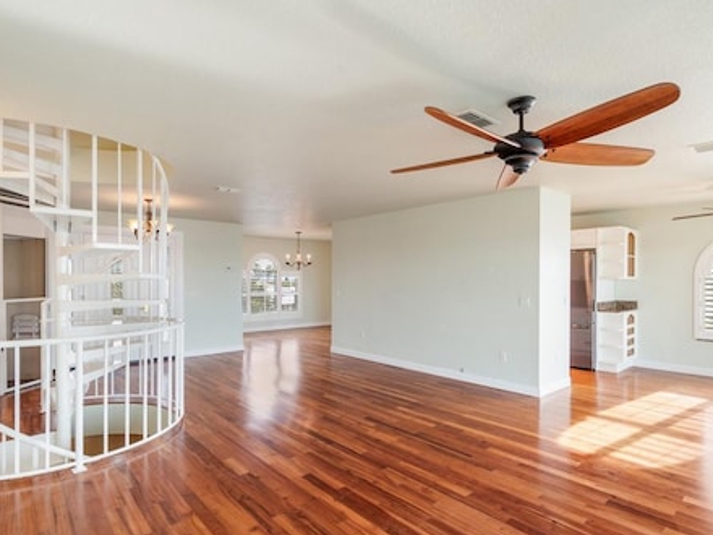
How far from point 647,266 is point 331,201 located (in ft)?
16.7

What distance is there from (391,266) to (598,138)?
4.10 meters

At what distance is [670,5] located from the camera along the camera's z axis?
168cm

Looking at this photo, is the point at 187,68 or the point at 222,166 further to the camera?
the point at 222,166

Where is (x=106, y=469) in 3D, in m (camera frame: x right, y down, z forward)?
(-1.82, 1.48, 3.17)

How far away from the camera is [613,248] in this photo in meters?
6.48

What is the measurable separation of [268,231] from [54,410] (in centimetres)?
608

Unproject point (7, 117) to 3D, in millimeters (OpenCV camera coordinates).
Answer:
(-2334, -1001, 3009)

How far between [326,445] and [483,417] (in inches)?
66.7

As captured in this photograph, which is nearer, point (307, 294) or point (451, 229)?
point (451, 229)

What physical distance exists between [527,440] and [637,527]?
1.32m

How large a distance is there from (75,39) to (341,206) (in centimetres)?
456

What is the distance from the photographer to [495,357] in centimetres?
552

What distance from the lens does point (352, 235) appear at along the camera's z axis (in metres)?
7.83

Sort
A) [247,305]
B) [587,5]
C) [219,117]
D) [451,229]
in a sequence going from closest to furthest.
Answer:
[587,5]
[219,117]
[451,229]
[247,305]

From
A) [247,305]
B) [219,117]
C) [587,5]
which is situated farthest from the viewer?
[247,305]

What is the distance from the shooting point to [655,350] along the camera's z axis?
6533 mm

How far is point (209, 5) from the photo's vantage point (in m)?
1.77

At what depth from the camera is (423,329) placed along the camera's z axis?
6.46 metres

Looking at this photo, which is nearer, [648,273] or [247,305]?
[648,273]

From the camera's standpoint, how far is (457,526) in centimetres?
238

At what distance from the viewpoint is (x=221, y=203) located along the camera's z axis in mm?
6220

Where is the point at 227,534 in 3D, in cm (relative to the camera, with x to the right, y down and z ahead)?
(-70, 146, 233)
